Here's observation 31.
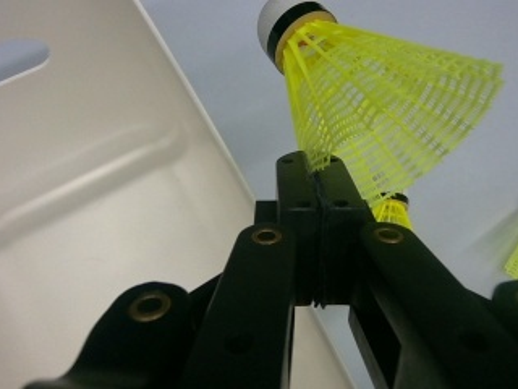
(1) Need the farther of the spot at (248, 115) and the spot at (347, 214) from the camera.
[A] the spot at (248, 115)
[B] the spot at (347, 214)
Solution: [A]
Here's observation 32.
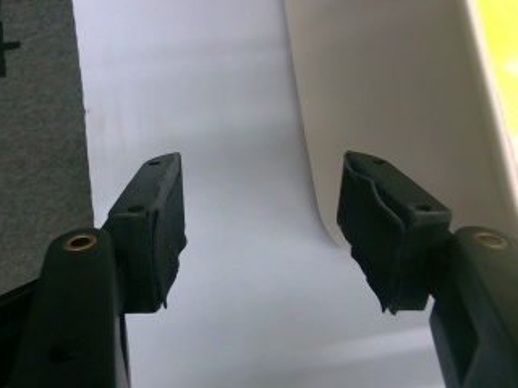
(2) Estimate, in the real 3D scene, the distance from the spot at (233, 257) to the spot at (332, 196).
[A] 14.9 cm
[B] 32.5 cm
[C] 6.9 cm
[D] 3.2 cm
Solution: [C]
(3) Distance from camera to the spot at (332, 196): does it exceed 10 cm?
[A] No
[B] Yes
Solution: [B]
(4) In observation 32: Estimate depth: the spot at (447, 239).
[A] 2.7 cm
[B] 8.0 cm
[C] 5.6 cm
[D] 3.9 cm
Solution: [B]
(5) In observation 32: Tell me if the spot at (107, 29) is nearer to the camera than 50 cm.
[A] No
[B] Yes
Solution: [B]
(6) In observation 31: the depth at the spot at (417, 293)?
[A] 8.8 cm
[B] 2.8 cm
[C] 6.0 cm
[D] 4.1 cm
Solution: [C]
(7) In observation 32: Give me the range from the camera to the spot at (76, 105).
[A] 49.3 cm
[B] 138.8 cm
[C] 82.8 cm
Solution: [C]
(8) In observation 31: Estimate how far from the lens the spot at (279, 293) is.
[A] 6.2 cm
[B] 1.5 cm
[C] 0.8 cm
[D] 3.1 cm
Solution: [A]
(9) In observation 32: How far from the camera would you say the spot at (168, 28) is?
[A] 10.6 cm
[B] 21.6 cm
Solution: [B]
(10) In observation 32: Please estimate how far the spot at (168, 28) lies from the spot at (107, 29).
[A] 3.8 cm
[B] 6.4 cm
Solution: [A]
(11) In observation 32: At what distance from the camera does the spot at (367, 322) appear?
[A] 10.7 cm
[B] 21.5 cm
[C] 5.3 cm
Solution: [B]
